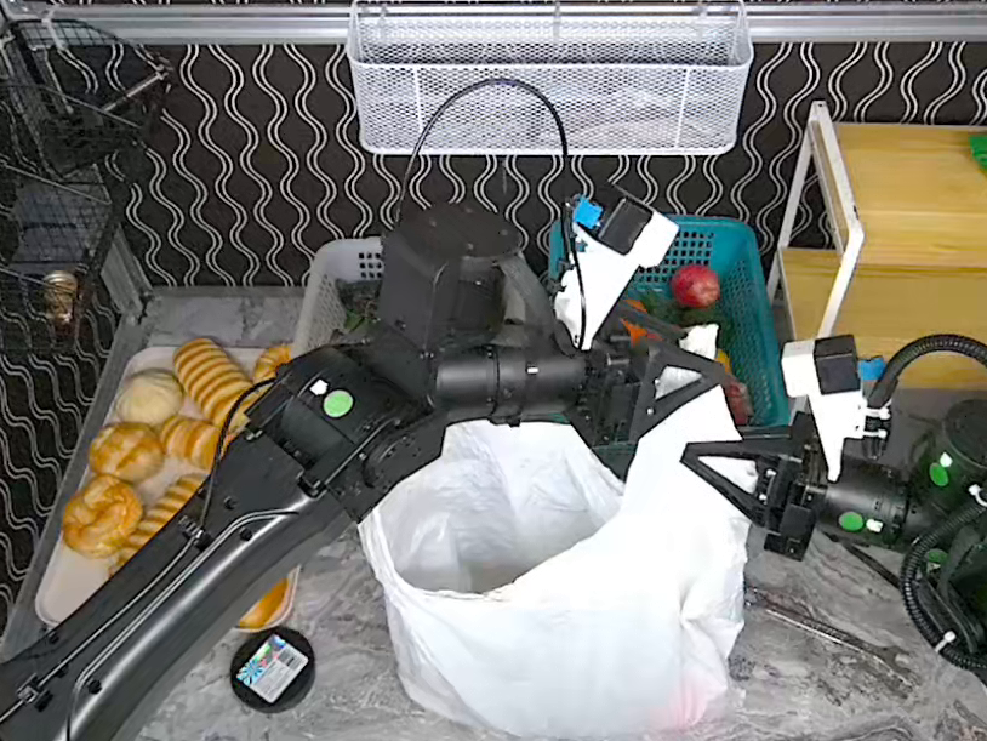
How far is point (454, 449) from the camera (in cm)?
76.9
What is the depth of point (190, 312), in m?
1.215
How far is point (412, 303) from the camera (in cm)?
46.4
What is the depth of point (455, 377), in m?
0.513
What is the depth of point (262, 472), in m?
0.453
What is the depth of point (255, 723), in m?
0.870
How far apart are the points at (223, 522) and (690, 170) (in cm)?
84.7
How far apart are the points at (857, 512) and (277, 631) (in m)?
0.582
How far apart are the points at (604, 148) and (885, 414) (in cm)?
45.3
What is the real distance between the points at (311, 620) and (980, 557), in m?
0.639
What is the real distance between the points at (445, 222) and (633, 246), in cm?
11.4
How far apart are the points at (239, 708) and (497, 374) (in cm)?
53.9
